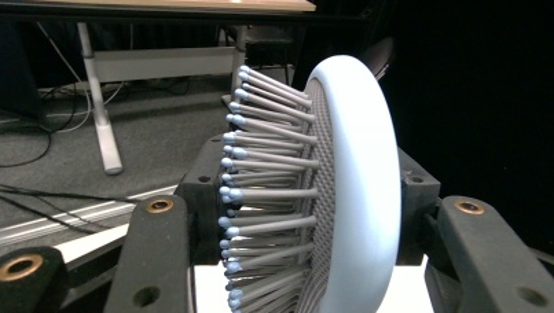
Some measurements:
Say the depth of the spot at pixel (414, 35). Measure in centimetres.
87.5 centimetres
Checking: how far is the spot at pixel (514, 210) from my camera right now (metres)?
0.718 metres
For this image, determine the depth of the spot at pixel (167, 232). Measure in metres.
0.064 metres
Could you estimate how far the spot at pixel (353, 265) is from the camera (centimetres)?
6.6 centimetres
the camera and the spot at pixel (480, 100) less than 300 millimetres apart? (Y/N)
N
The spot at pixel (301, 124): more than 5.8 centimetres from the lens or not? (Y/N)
Y
